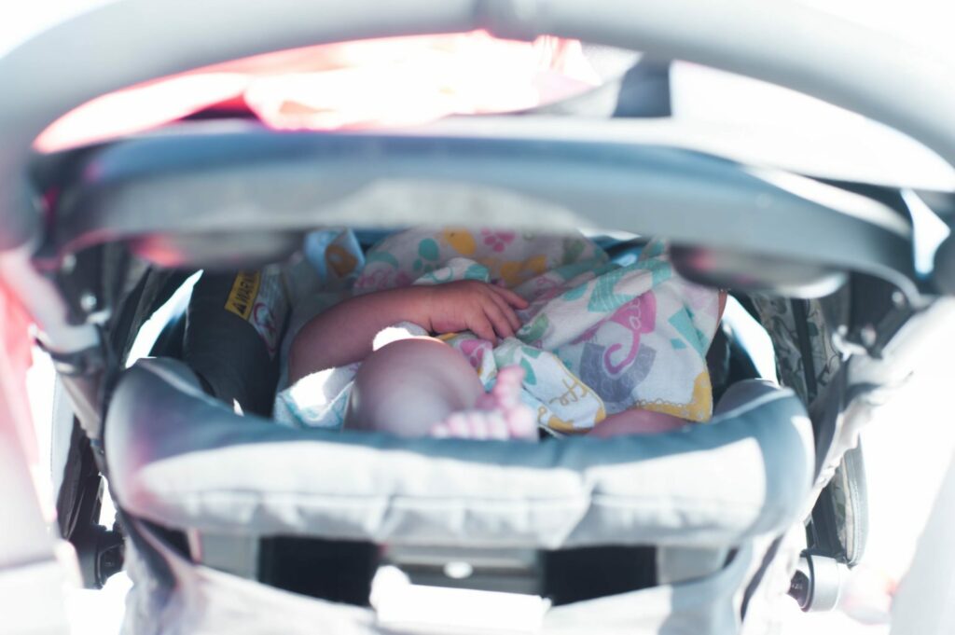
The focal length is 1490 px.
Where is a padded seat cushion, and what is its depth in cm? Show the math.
Location: (449, 475)
Opposite edges: (110, 461), (807, 489)
Apparent span = √((807 − 110)² + (489 − 461)²) = 698 px
Actual span ≈ 41.5 cm
Depth = focal length × actual span ÷ apparent span = 1490 × 41.5 ÷ 698 = 88.6 cm
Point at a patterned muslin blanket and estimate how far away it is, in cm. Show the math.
Location: (558, 335)
Opposite edges: (313, 259), (711, 339)
Apparent span = √((711 − 313)² + (339 − 259)²) = 406 px
Actual span ≈ 33.1 cm
Depth = focal length × actual span ÷ apparent span = 1490 × 33.1 ÷ 406 = 121.5 cm
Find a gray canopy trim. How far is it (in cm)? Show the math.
Location: (463, 194)
Opposite edges: (62, 187), (905, 221)
Apparent span = √((905 − 62)² + (221 − 187)²) = 844 px
Actual span ≈ 43.4 cm
Depth = focal length × actual span ÷ apparent span = 1490 × 43.4 ÷ 844 = 76.6 cm
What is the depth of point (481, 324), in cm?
120.3
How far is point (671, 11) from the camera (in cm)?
73.1
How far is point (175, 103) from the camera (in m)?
0.820
